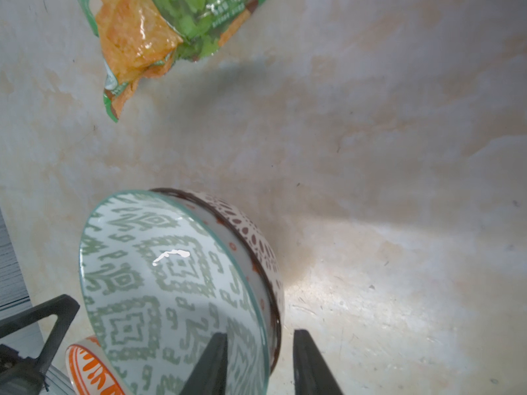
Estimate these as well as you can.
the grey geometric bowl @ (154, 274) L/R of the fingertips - left
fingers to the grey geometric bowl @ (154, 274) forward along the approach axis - 4.1 cm
